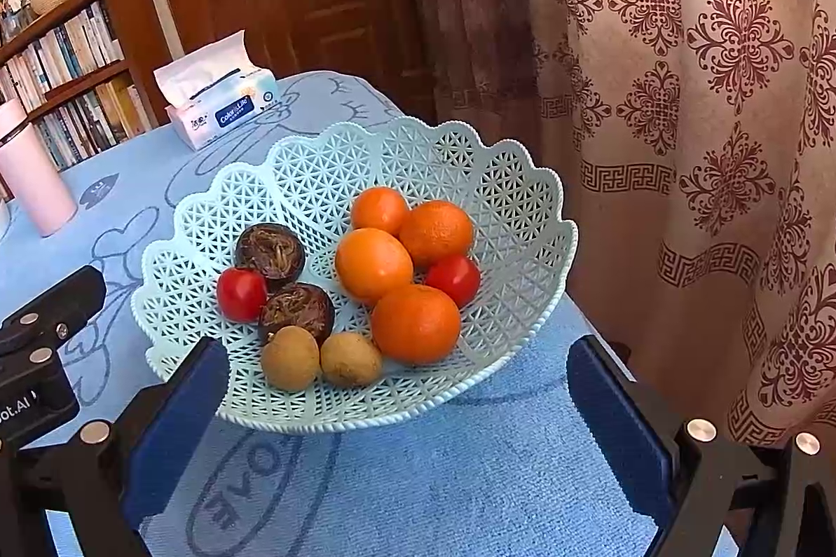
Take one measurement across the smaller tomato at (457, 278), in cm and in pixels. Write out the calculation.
True span ≈ 2.4 cm
Endpoints: (435, 263), (476, 291)
Span in pixels = √((476 − 435)² + (291 − 263)²) = 50 px
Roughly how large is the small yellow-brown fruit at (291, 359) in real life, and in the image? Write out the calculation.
True span ≈ 2.5 cm
Endpoints: (271, 339), (312, 381)
Span in pixels = √((312 − 271)² + (381 − 339)²) = 59 px
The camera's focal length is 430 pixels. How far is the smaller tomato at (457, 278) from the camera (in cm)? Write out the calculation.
Distance from the camera = focal length × true span ÷ span in pixels = 430 × 2.4 ÷ 50 = 20.6 cm
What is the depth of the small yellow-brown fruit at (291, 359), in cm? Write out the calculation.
Distance from the camera = focal length × true span ÷ span in pixels = 430 × 2.5 ÷ 59 = 18.2 cm
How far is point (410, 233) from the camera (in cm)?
22.0
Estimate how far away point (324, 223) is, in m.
0.279
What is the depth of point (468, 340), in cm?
18.4
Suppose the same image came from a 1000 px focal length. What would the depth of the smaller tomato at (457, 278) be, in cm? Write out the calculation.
Distance from the camera = focal length × true span ÷ span in pixels = 1000 × 2.4 ÷ 50 = 48.0 cm
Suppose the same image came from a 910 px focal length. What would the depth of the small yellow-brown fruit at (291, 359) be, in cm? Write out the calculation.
Distance from the camera = focal length × true span ÷ span in pixels = 910 × 2.5 ÷ 59 = 38.6 cm
